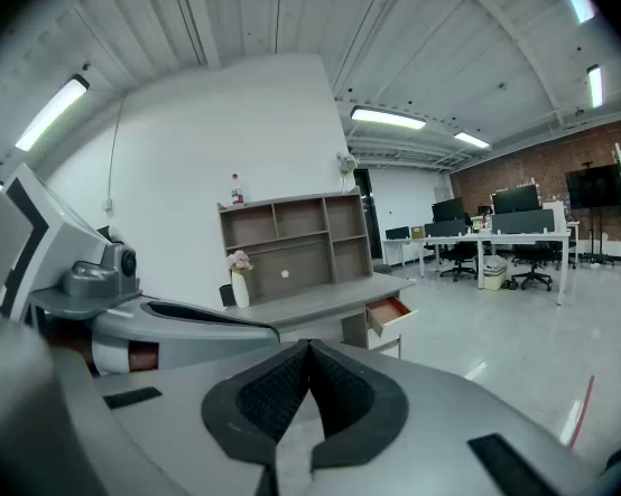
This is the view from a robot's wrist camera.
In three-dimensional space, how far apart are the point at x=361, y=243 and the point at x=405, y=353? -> I'd say 38.2 in.
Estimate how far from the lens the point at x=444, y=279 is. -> About 99.3 in.
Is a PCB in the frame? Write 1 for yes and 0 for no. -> 0
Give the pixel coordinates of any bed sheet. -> No bed sheet in view, so I can't say.
